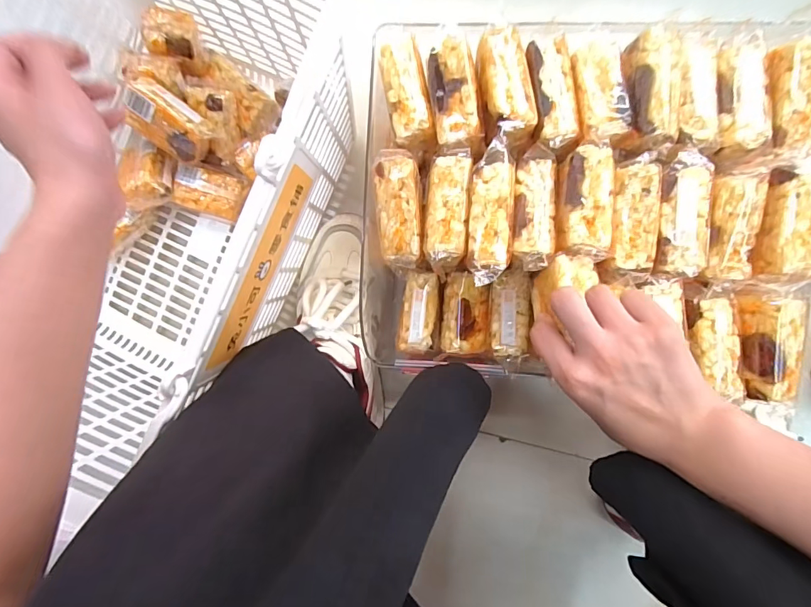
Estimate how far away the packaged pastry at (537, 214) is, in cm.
32.7
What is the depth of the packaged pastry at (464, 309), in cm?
39.0
